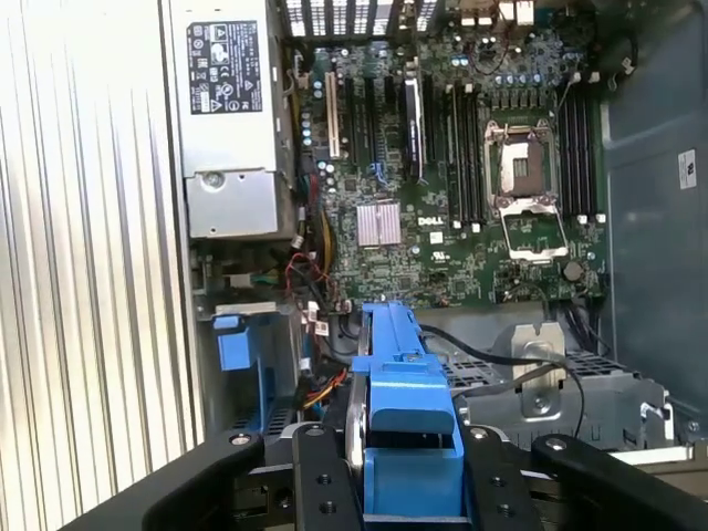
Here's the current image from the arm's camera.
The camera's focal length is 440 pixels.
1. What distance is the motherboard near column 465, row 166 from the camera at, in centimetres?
46.2 cm
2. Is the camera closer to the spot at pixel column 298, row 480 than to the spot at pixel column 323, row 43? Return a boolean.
true
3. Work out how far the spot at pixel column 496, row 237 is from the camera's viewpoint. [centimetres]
46.9 cm
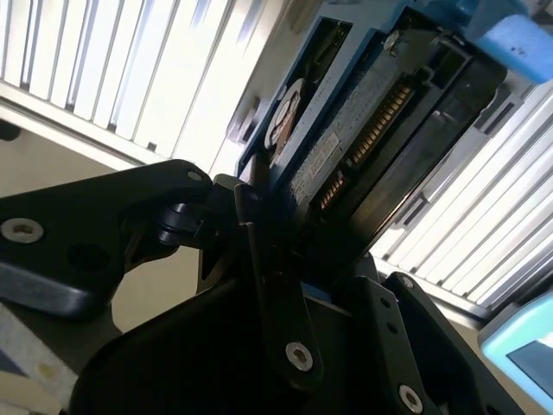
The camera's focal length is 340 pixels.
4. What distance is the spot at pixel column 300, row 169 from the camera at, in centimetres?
12.7 cm
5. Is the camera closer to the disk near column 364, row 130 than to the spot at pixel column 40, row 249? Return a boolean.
false
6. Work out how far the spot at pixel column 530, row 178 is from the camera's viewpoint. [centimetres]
33.2 cm
